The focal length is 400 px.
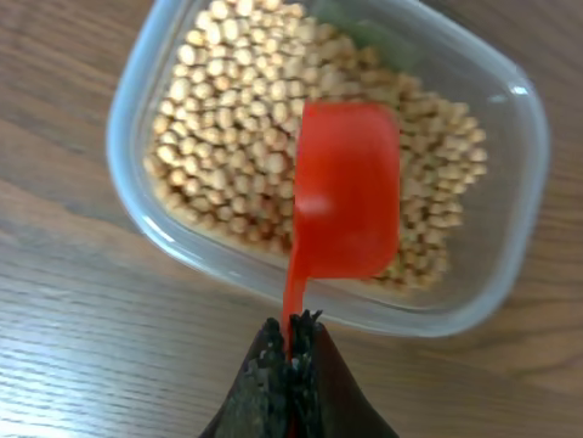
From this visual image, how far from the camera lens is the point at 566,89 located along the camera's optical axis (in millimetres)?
267

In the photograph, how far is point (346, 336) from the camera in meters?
0.221

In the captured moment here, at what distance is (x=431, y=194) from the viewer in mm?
183

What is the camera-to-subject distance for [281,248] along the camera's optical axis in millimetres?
146

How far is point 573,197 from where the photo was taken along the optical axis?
26.8 centimetres

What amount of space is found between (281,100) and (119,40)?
96mm

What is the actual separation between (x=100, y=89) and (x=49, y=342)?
121mm

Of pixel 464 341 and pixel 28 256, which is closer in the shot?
pixel 28 256

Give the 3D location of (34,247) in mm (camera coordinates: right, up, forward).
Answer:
(-118, -13, 176)

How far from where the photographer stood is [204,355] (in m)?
0.198

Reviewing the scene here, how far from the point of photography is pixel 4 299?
17.3cm

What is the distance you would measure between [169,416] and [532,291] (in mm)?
232

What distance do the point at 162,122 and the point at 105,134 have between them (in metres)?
0.068

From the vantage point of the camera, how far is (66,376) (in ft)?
0.591

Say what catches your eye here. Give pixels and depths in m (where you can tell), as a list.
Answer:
- beans (228, 135): 0.143 m
- clear plastic tub (504, 231)
- red plastic scoop (346, 187)

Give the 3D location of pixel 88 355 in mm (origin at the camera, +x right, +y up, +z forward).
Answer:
(-96, -65, 183)

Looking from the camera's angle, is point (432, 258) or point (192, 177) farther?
point (432, 258)
